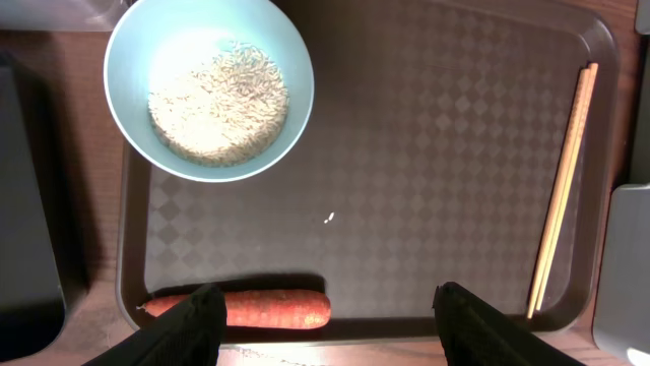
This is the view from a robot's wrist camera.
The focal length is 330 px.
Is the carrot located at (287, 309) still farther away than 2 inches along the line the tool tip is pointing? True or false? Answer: true
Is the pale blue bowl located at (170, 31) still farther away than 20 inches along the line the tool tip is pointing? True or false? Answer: false
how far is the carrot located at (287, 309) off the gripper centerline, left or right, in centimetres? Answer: left: 3 centimetres
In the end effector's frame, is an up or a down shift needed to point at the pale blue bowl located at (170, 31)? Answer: up
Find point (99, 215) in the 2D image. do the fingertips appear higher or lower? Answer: lower
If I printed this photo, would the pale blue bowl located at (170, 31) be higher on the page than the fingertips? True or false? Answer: true
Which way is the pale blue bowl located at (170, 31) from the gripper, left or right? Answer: left
